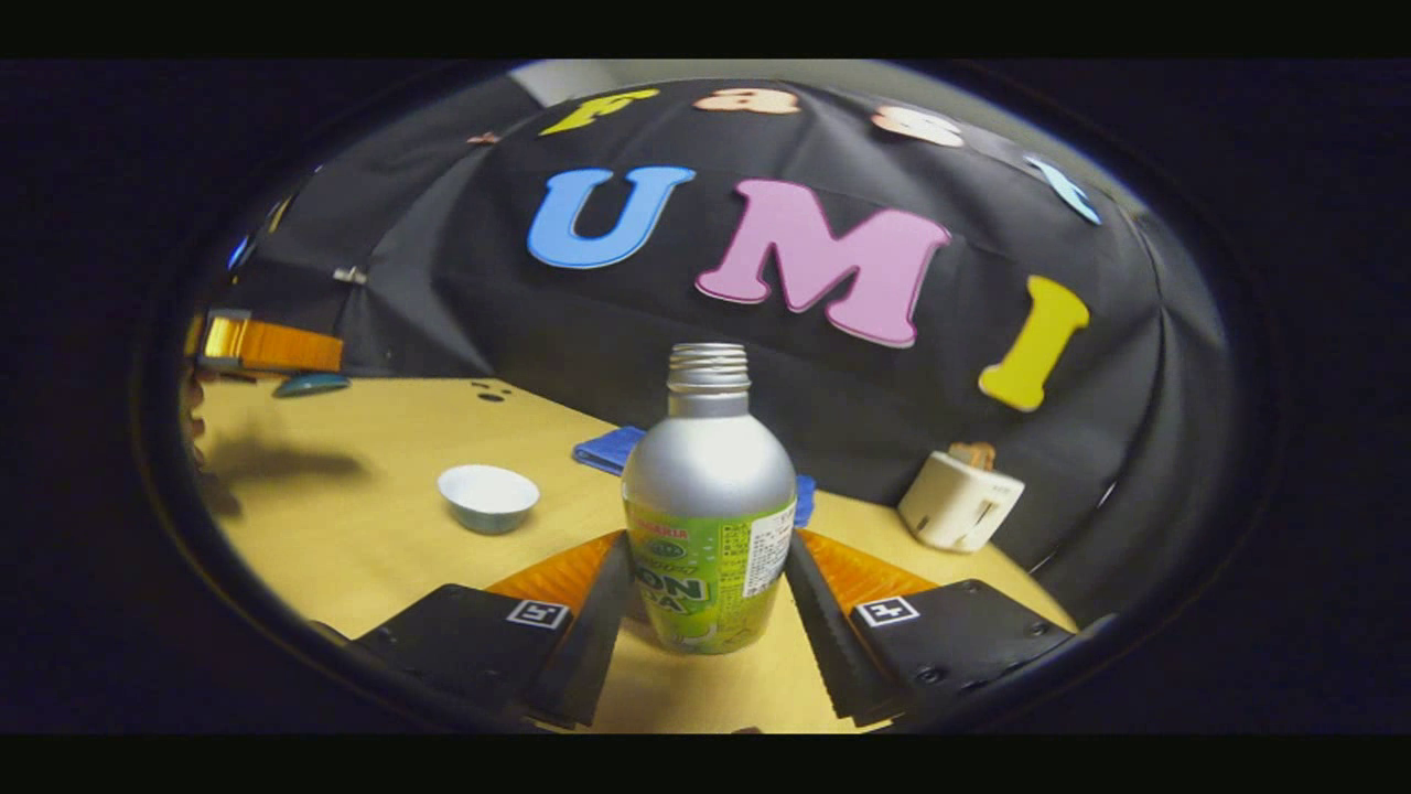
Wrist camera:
- what depth is the bottle at
(Unit: inches) Number only.
= 4.0
- Can you estimate how wide the bottle actually is in inches? Number only.
= 2.5
